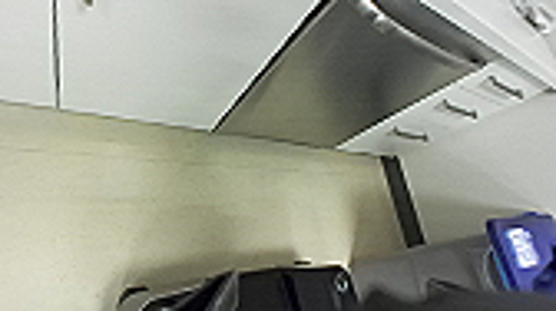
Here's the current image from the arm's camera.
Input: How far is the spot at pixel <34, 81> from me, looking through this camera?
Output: 760 mm.
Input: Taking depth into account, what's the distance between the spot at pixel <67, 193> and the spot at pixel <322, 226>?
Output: 977 mm.
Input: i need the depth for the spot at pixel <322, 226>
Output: 1367 mm.
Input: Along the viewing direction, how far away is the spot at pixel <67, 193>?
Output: 882 mm.
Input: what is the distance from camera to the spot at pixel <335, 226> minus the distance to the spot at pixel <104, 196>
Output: 483 mm.
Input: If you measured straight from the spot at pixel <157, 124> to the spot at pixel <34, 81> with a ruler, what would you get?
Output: 397 mm.
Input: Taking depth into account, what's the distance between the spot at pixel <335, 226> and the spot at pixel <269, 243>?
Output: 381 mm.
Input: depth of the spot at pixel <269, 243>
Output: 1182 mm.
